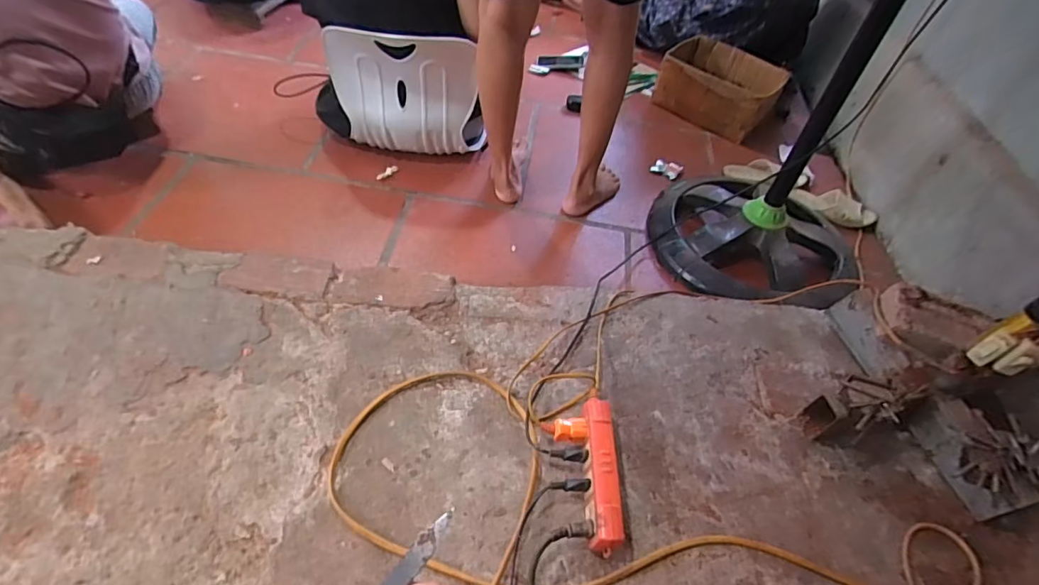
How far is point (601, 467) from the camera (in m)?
0.700
